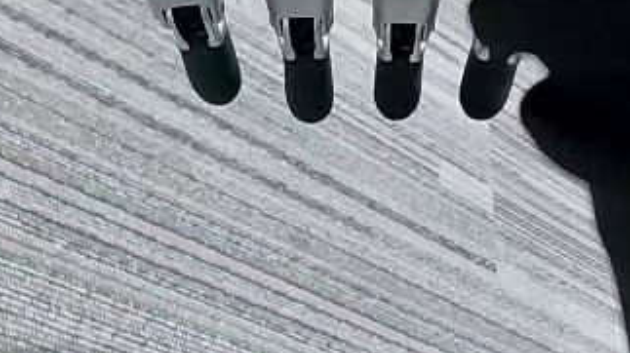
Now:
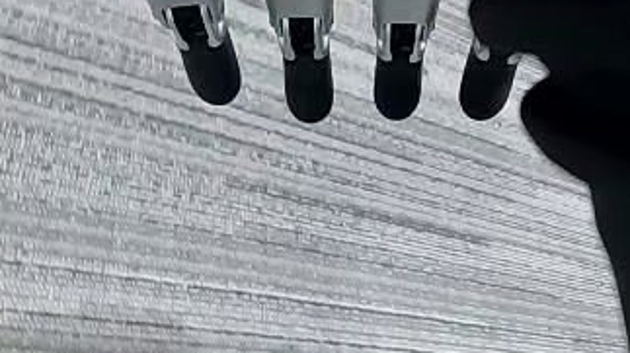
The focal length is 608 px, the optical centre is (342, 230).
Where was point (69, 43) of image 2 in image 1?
[187, 226]
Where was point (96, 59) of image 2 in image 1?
[207, 242]
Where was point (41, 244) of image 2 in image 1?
out of view
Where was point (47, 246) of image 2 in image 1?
out of view
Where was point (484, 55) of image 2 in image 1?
on the gripper
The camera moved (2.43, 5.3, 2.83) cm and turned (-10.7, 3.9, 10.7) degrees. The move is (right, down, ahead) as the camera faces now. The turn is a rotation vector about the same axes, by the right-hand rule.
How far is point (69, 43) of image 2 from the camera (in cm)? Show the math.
Same point in image 1: (187, 226)
Lens distortion: small
Corrected for the turn = (187, 226) rotated by (10.7, -3.9, -10.7) degrees = (131, 145)
Disparity in y = 145 - 43 = 102 px
Pixels from centre = 145 - 230 = -85 px
Depth = (focal length * move down - pixels from centre * move ahead) / disparity = (608 * 5.3 - (-85) * 2.83) / 102 = (3222.4 - (-240.55)) / 102 = 3462.95 / 102 = 34.0 cm
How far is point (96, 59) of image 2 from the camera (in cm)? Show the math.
Same point in image 1: (207, 242)
Lens distortion: small
Corrected for the turn = (207, 242) rotated by (10.7, -3.9, -10.7) degrees = (155, 157)
Disparity in y = 157 - 59 = 98 px
Pixels from centre = 157 - 230 = -73 px
Depth = (focal length * move down - pixels from centre * move ahead) / disparity = (608 * 5.3 - (-73) * 2.83) / 98 = (3222.4 - (-206.59)) / 98 = 3428.99 / 98 = 35.0 cm
